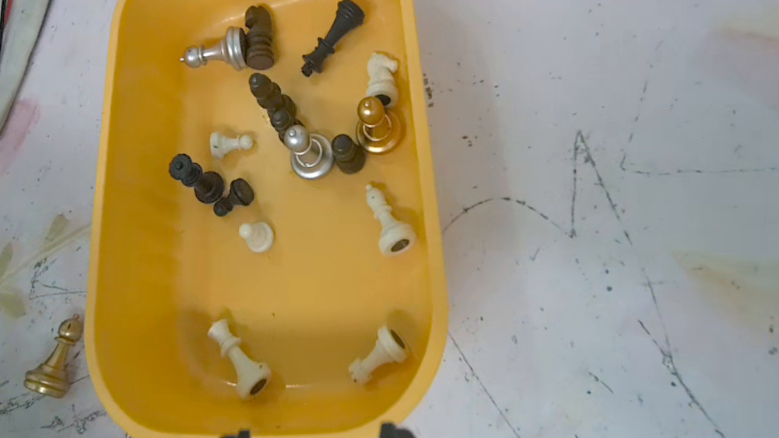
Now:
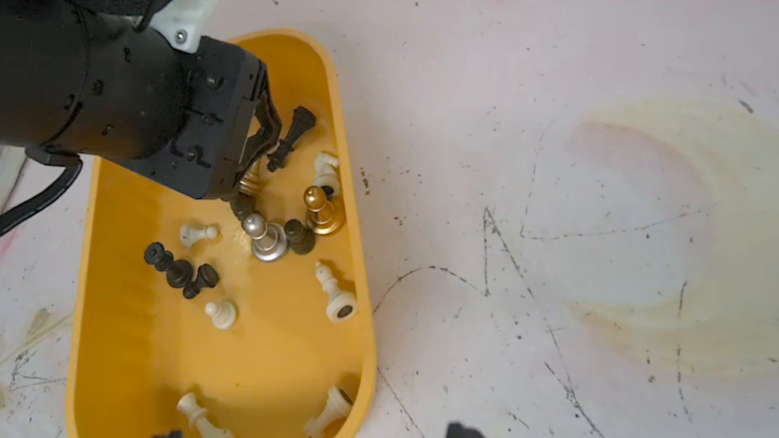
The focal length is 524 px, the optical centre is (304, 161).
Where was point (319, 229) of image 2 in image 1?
[372, 147]
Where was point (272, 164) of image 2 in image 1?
[308, 67]
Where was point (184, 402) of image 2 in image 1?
[215, 329]
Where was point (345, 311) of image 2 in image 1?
[400, 245]
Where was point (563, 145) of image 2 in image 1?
[685, 58]
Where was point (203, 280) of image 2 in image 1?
[236, 197]
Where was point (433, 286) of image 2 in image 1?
[506, 221]
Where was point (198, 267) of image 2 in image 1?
[230, 181]
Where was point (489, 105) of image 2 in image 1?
[593, 1]
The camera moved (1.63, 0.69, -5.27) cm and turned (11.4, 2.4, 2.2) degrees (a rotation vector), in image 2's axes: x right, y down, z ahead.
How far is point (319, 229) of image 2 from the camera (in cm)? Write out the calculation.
Same point in image 1: (372, 147)
Lens distortion: small
With the camera's turn undone = (372, 147) rotated by (-11.4, -2.4, -2.2) degrees = (352, 250)
Parallax in x = 352 - 319 = 33 px
Pixels from centre = 352 - 304 = 48 px
Depth = (focal length · move right - pixels from centre · move ahead) / parallax = (524 · 1.63 - 48 · (-5.27)) / 33 = (854.12 - (-252.96)) / 33 = 1107.08 / 33 = 33.5 cm
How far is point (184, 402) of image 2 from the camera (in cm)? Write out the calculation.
Same point in image 1: (215, 329)
Lens distortion: small, but non-square pixels can throw off triangulation
Estimated depth ≈ 30.6 cm
